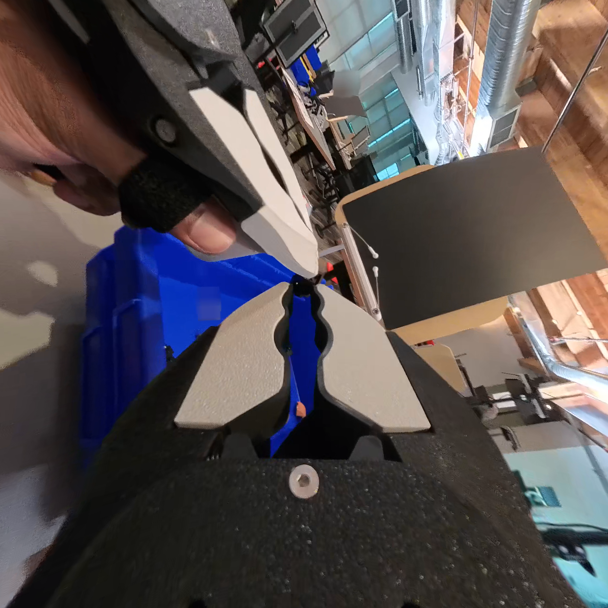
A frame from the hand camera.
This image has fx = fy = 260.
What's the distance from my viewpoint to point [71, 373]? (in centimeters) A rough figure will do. It's roughly 20 centimeters from the lens.
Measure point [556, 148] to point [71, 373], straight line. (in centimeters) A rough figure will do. It comes to 541 centimeters.
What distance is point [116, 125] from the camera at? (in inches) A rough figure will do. About 3 inches from the camera.
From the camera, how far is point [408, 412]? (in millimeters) That's 67 millimeters.
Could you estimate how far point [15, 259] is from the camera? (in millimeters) 196 millimeters.
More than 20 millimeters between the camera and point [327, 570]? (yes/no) Yes.
